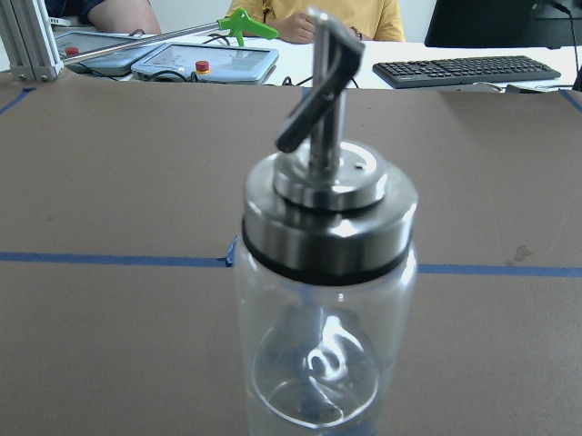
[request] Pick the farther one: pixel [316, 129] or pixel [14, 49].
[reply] pixel [14, 49]
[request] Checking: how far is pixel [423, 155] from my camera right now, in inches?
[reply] 19.2
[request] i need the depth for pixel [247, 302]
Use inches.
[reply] 5.2
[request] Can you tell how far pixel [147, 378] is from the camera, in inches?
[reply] 9.9
